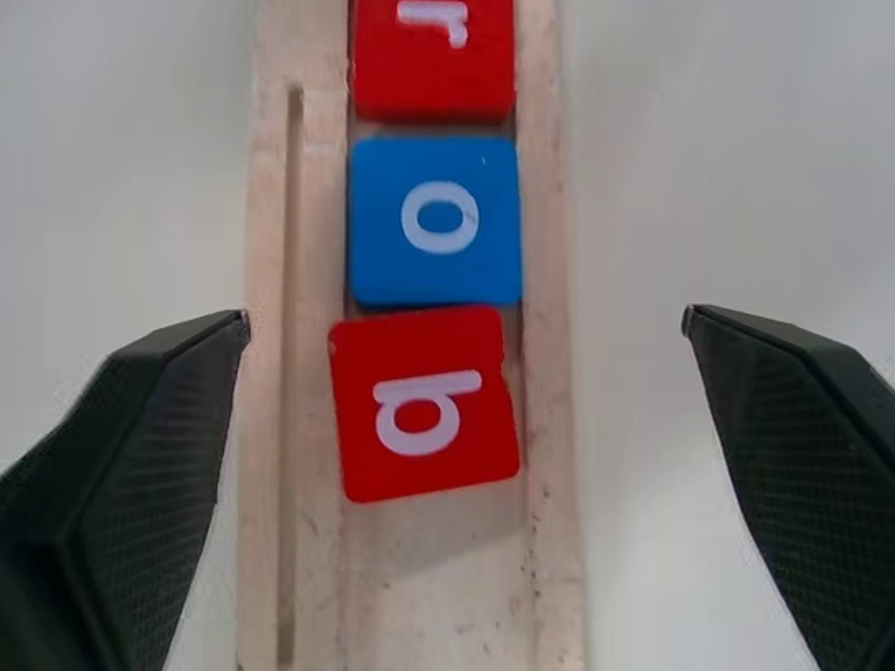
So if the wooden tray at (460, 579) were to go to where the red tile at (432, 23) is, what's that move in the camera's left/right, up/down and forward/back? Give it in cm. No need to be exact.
left by 1 cm, then up by 11 cm, then forward by 1 cm
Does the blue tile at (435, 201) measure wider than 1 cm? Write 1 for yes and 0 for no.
1
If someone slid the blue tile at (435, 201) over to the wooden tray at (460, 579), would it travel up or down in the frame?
down
